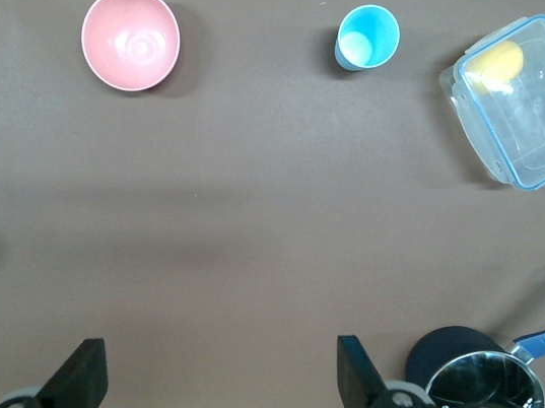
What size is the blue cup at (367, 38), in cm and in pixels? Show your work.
Real span ≈ 8.7 cm
Edges: (367, 5), (367, 68)
Span in the image = 68 - 5 = 63 px
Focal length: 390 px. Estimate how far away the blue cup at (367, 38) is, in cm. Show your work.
Distance = focal length * real span / span in the image = 390 * 8.7 / 63 = 53.9 cm
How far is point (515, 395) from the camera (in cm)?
57.9
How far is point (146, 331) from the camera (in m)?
0.642
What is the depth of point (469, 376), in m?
0.582
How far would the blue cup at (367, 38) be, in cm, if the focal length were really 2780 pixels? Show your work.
Distance = focal length * real span / span in the image = 2780 * 8.7 / 63 = 383.9 cm
